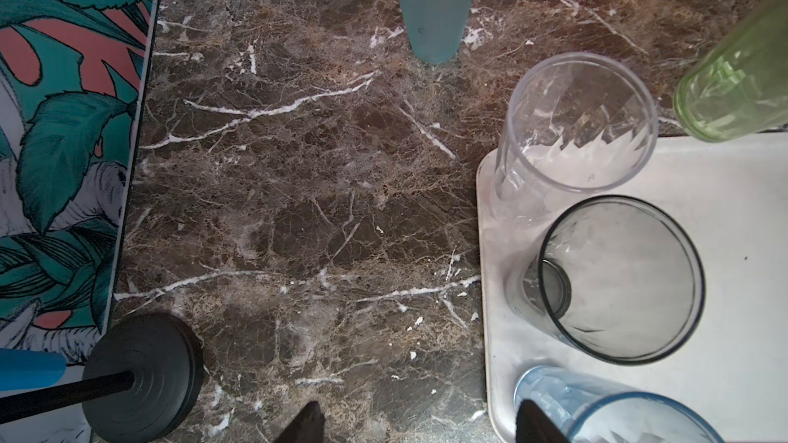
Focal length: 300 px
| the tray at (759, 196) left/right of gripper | Right. |
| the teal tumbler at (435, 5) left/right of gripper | Right. |
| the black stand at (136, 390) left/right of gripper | Left. |
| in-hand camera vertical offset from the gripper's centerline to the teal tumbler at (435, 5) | Up: 147 mm. |
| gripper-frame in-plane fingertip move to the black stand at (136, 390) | Left: 261 mm; down: 152 mm. |
